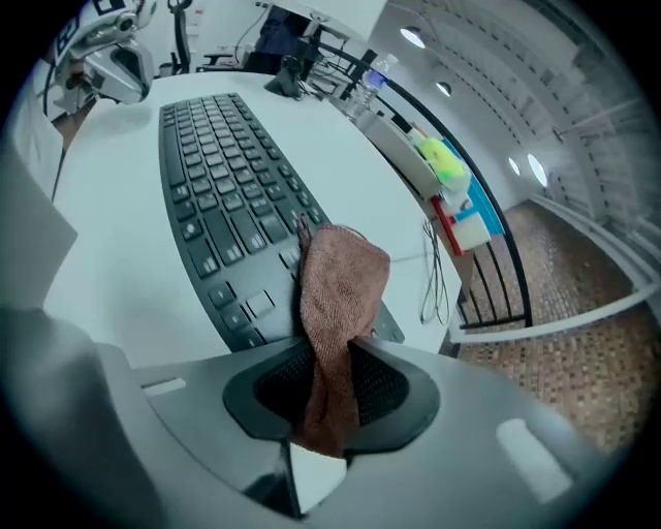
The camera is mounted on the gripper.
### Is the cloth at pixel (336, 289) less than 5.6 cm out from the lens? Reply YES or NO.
NO

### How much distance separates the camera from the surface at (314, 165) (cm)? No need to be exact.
Maybe 20 cm.

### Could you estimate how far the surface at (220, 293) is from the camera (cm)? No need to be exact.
Around 9 cm.

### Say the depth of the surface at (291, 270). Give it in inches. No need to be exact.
Estimated at 5 in.

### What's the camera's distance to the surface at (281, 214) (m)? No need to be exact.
The surface at (281, 214) sits about 0.13 m away.

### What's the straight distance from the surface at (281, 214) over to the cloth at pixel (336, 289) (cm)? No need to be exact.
About 8 cm.

